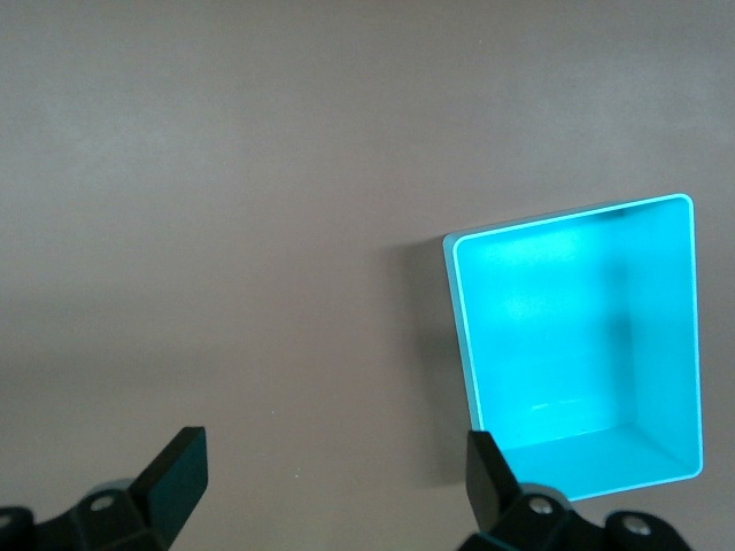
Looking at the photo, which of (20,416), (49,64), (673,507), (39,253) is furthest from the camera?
(673,507)

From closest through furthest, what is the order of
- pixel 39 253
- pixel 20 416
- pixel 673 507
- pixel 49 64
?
pixel 49 64, pixel 39 253, pixel 20 416, pixel 673 507

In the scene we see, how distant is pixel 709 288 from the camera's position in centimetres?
55.8

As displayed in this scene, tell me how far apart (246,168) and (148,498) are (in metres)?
0.441

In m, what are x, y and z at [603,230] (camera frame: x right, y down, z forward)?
(0.283, -0.057, 0.537)

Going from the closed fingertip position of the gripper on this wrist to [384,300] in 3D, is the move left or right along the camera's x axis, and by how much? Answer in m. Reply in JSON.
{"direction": "right", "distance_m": 0.028}

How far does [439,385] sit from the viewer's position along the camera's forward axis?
1.869 feet

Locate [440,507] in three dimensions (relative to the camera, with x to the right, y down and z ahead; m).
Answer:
(0.096, 0.317, 0.607)

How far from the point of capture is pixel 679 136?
518 mm

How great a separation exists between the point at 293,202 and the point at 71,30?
0.293m

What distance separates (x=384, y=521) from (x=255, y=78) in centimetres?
58.7

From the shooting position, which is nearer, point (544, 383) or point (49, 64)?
point (49, 64)

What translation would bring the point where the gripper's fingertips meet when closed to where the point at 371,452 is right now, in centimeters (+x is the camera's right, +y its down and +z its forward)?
(1.2, 17.2, 42.2)

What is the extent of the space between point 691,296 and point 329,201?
40.4cm

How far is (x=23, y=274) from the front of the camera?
0.519m

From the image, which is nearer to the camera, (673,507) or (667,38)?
(667,38)

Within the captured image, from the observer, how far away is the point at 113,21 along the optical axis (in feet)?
1.537

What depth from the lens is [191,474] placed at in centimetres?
13.7

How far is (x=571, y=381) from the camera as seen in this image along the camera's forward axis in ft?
1.890

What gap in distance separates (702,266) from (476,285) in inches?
11.36

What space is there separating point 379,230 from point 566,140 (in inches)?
9.50

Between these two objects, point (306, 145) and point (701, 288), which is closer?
point (306, 145)

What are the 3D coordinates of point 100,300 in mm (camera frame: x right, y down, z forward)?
(-324, 27, 529)

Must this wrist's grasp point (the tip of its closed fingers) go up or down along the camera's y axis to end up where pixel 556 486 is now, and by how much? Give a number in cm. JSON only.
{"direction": "down", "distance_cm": 18.5}

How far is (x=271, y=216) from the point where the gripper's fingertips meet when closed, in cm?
39.1

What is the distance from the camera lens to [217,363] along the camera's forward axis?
55.1 centimetres

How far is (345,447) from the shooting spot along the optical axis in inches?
22.91
